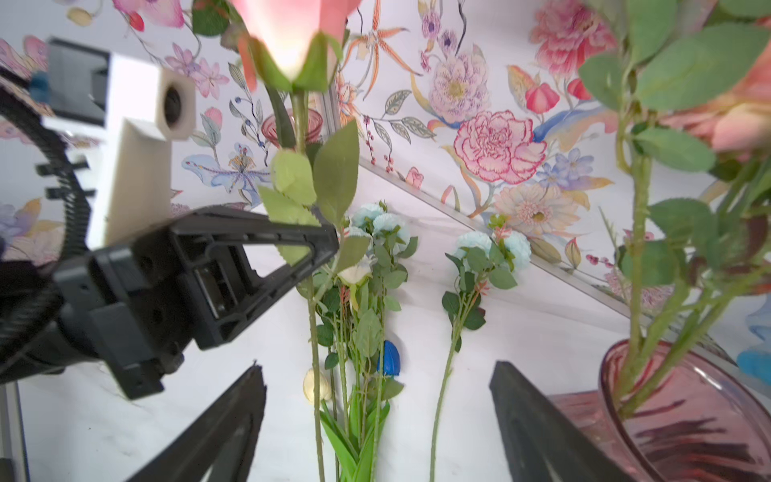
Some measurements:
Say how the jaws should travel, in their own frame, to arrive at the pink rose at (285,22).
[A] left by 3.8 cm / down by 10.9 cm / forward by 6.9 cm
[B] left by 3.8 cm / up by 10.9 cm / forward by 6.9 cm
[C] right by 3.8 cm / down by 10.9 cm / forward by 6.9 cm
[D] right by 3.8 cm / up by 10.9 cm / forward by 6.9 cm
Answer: [B]
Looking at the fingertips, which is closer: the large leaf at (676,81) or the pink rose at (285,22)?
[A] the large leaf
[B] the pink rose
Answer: [B]
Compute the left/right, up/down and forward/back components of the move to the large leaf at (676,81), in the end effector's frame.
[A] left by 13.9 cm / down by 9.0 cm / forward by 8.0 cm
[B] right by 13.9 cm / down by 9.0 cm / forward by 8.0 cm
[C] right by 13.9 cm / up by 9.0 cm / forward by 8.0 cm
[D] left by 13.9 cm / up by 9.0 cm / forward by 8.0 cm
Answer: [C]
